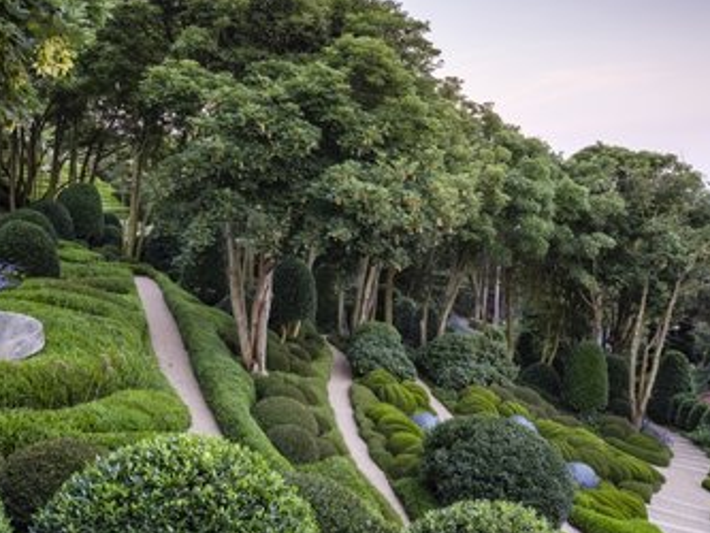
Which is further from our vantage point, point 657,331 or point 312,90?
point 657,331

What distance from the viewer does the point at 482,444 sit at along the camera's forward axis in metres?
10.4

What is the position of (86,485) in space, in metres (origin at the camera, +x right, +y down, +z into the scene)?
(-1.72, 1.40, 3.49)

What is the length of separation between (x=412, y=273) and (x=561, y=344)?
8568 mm

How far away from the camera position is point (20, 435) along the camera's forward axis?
598cm

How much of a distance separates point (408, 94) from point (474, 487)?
303 inches

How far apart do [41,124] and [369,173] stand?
1755cm

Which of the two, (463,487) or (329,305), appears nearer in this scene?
(463,487)

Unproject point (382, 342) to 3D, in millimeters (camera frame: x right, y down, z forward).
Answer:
(751, 2369, 18566)

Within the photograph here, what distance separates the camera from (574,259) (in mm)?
24045

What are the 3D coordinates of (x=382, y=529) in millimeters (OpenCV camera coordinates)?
(219, 2350, 5269)

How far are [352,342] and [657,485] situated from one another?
974 cm

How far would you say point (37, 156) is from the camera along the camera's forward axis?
2553 centimetres

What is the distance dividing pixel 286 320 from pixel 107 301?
21.0ft

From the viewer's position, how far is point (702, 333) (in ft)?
110

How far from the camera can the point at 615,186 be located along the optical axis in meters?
23.9

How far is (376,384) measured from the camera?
16.7 metres

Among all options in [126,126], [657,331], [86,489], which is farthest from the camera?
[657,331]

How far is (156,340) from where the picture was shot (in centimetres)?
1416

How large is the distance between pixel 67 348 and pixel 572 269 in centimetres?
1936

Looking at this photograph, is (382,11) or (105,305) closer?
(105,305)

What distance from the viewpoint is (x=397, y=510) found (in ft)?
34.8

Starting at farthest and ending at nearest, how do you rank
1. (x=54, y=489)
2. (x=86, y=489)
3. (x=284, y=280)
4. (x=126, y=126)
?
(x=126, y=126), (x=284, y=280), (x=54, y=489), (x=86, y=489)
